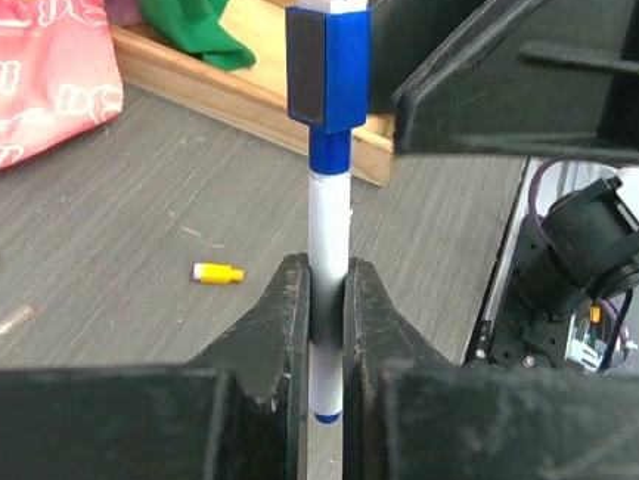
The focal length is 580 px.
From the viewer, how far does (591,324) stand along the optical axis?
1.903 feet

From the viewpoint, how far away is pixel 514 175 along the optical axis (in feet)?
2.227

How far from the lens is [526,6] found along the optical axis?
119mm

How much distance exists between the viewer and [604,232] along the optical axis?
1.499ft

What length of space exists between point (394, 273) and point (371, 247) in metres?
0.034

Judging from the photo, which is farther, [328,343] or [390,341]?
[328,343]

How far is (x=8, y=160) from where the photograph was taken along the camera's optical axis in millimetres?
467

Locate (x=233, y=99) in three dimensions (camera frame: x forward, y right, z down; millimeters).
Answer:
(569, -85, -140)

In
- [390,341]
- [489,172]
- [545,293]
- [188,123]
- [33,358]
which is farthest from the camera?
[489,172]

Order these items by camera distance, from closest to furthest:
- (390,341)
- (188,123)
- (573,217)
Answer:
(390,341) < (573,217) < (188,123)

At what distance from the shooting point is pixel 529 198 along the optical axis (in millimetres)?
631

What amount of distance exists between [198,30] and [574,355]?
19.73 inches

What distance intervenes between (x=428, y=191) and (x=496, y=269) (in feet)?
0.357

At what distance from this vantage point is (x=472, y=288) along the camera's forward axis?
0.567 m

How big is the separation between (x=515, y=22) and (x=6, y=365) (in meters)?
0.416

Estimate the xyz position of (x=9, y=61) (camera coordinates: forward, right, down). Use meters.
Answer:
(0.505, -0.275, -0.158)

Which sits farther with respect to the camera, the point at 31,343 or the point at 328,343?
the point at 31,343

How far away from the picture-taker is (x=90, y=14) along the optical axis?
0.536 metres

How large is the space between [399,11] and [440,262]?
1.476ft

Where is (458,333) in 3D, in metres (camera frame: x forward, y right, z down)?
(0.534, 0.128, 0.085)

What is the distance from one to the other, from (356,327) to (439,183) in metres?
0.557

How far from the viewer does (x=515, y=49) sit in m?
0.124

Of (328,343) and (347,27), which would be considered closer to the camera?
(347,27)
